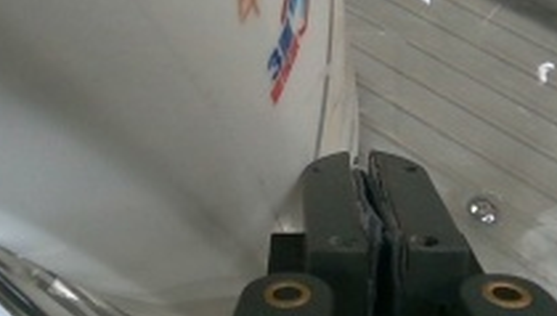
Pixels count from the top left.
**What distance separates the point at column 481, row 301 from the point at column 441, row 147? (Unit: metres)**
0.099 metres.

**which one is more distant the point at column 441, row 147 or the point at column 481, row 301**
The point at column 441, row 147.

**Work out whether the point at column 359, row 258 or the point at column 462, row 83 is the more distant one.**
The point at column 462, row 83.

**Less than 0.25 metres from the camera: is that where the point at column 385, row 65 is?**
Yes.

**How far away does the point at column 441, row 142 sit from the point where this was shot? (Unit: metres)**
0.163 metres.

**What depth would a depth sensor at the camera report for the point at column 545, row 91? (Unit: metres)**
0.163 metres.

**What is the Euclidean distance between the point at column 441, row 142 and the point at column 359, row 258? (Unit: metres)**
0.094 metres.

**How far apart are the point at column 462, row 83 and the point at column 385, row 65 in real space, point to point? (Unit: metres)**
0.024 metres.

